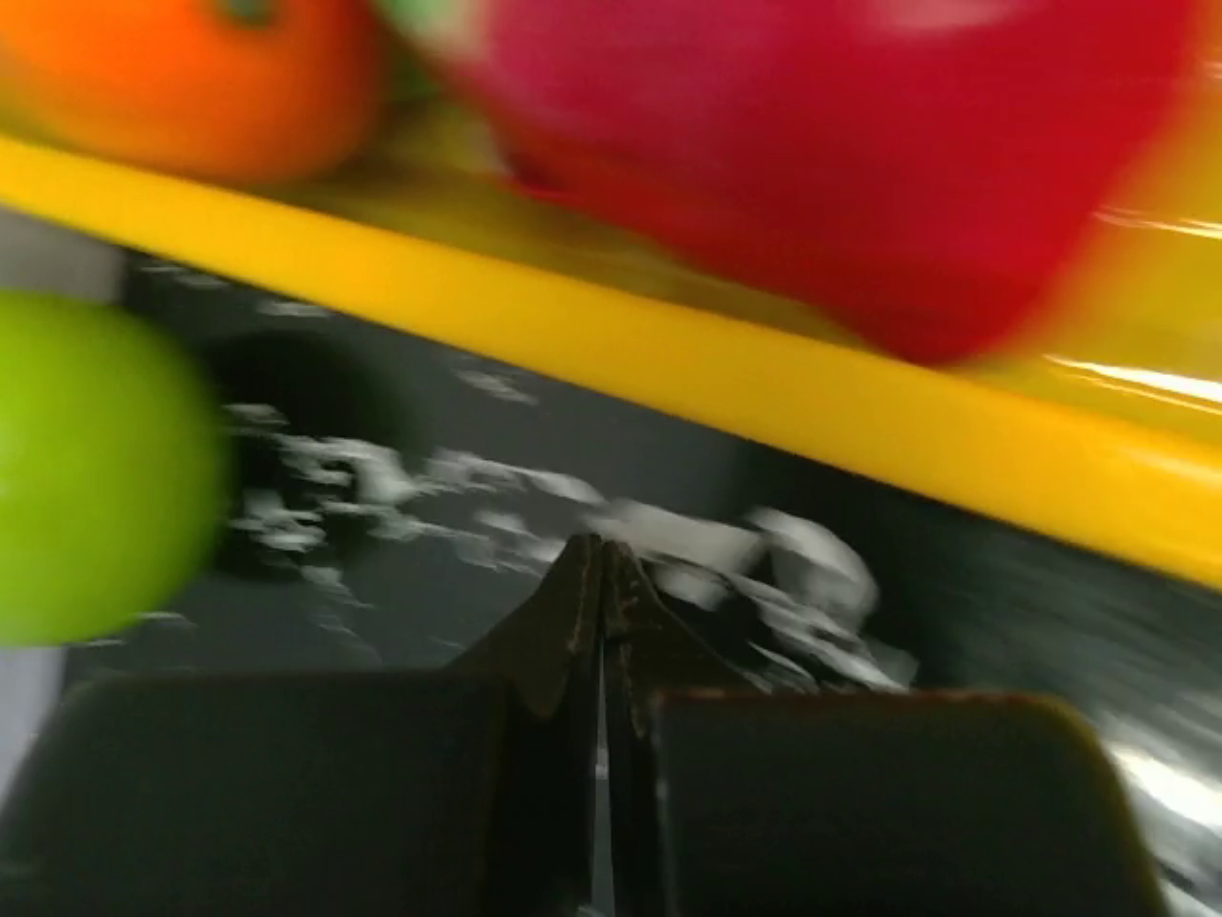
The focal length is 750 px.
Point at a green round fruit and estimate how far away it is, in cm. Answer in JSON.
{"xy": [111, 430], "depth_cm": 15.1}
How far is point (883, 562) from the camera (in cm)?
13.3
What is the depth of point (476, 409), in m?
0.163
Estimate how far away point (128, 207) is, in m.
0.111
